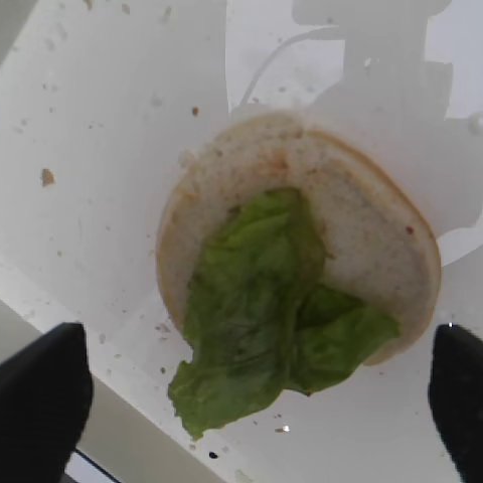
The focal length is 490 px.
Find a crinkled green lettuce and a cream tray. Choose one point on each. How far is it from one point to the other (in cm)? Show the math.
Crinkled green lettuce: at (257, 303), depth ≈ 14.3 cm
Cream tray: at (89, 121), depth ≈ 15.9 cm
Gap in the image plane ≈ 7.8 cm
Depth gap = 15.9 - 14.3 = 1.6 cm
Distance = √(gap in the image plane² + depth gap²) = √(7.8² + 1.6²) = 8.0 cm
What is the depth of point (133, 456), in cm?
20.3
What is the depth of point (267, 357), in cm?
14.6
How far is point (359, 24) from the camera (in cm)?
13.2
